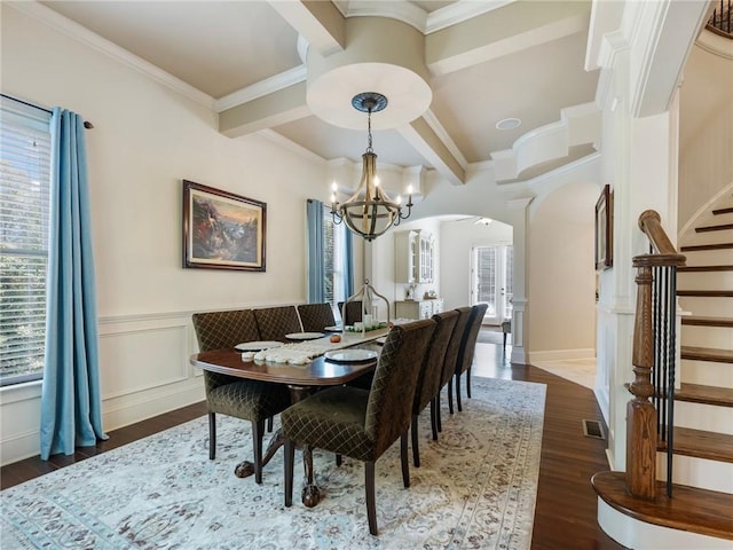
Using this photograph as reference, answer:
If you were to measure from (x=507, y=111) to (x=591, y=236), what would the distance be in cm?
280

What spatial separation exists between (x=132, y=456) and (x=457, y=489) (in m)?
2.13

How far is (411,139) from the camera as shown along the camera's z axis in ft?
12.3

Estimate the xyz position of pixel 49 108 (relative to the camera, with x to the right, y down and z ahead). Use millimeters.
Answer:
(-2216, -1166, 2498)

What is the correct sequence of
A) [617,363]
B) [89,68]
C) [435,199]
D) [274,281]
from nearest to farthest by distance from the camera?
[617,363], [89,68], [274,281], [435,199]

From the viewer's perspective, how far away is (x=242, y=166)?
4023 mm

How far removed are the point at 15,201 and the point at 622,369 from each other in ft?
13.0

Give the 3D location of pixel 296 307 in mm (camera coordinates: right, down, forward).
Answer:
(-707, 328, 3582)

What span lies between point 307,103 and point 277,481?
2.75 metres

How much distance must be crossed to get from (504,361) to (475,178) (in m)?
2.81

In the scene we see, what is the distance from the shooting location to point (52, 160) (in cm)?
243

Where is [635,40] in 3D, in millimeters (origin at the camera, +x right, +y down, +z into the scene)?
(1439, -1255, 1912)

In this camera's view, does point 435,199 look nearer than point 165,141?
No

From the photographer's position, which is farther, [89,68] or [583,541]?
[89,68]

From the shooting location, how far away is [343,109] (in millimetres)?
2873

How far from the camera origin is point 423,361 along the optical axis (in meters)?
2.23

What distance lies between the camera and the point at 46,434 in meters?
2.38

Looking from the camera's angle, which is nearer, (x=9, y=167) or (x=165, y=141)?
(x=9, y=167)

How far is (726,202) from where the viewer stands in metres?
3.09

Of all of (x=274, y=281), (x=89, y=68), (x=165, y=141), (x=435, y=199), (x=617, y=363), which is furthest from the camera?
(x=435, y=199)

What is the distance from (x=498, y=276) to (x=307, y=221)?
617 centimetres

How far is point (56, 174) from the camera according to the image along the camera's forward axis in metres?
2.44

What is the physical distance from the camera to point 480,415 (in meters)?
3.18
